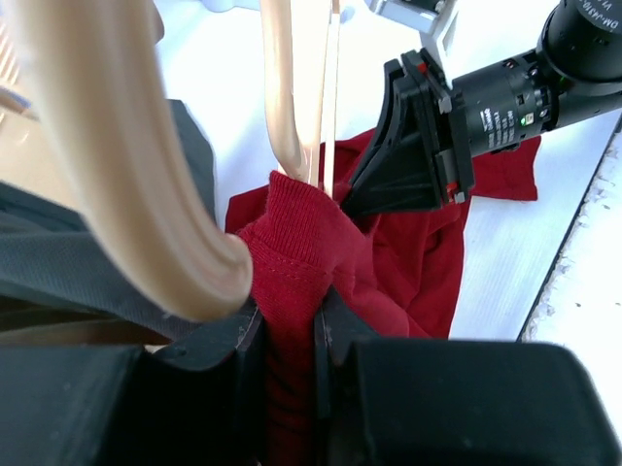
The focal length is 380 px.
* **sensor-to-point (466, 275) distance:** 40.2cm
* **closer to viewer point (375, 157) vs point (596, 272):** point (375, 157)
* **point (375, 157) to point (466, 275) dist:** 19.7cm
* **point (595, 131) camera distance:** 41.6cm
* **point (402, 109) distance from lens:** 24.0cm
